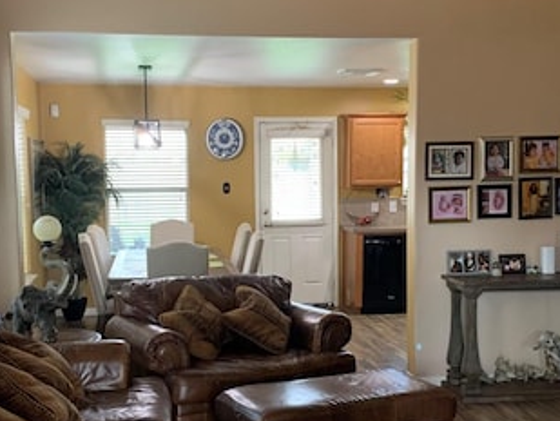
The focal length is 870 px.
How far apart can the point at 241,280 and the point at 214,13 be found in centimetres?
174

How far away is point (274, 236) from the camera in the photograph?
955 centimetres

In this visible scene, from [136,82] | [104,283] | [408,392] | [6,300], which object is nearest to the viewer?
[408,392]

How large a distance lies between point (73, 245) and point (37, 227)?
12.1ft

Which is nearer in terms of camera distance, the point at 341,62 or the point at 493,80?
the point at 493,80

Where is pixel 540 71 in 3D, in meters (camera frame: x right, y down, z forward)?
(1.81, -0.95, 6.05)

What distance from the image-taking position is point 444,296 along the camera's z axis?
597cm

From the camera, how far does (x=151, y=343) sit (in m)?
4.84

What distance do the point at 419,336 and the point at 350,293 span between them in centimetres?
352

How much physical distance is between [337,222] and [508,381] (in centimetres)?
401

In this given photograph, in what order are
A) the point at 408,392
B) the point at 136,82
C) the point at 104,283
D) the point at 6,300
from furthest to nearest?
the point at 136,82
the point at 104,283
the point at 6,300
the point at 408,392

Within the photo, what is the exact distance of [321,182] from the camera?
9679 millimetres

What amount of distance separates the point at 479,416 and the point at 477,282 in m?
0.88

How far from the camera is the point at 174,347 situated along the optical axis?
15.9ft

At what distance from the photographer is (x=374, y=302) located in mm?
9267

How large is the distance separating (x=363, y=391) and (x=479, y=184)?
2299mm

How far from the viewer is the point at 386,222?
387 inches

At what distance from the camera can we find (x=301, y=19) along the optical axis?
5.74 m

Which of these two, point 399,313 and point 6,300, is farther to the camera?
point 399,313

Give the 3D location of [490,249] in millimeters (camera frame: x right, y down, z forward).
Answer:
(1468, 274, 6038)

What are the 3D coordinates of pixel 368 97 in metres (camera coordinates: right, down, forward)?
(0.98, -1.25, 9.67)

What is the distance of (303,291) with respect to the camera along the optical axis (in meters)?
9.65

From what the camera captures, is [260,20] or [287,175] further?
[287,175]
